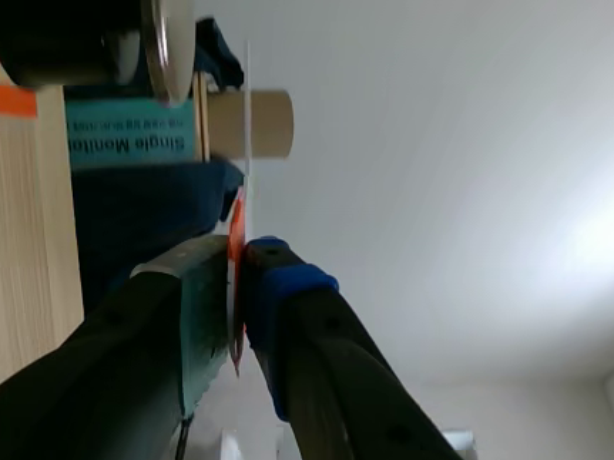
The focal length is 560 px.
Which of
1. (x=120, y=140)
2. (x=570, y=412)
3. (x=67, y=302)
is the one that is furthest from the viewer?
(x=570, y=412)

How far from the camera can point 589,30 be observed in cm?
100.4

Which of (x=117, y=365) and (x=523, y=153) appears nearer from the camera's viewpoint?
(x=117, y=365)

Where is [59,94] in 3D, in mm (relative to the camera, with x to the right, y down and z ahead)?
(-208, -114, 463)

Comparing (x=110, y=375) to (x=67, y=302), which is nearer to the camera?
(x=110, y=375)

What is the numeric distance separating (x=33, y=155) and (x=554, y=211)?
134.7 centimetres

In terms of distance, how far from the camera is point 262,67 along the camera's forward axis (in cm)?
104.6

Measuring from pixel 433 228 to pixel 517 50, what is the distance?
579 mm

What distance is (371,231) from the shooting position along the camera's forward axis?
4.955 ft

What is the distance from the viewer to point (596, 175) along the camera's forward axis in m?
1.338

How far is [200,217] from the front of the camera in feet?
1.925

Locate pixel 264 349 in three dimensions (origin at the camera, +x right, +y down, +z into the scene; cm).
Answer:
(-0.8, 2.3, 10.7)

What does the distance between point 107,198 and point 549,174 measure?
1.104 metres

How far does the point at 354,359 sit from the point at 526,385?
9.087 feet

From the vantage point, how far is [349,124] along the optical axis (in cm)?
117.7

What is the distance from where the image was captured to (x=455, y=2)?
37.29 inches

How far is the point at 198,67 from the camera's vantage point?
557 mm

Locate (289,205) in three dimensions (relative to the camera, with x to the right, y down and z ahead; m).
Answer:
(-0.044, -0.060, 1.407)

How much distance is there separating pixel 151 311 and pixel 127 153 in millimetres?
505

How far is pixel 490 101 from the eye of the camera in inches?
44.69

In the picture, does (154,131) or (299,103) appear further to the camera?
(299,103)

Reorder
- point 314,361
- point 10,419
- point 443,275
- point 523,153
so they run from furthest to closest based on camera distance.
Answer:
point 443,275 > point 523,153 > point 314,361 > point 10,419

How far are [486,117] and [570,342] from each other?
137.7 cm
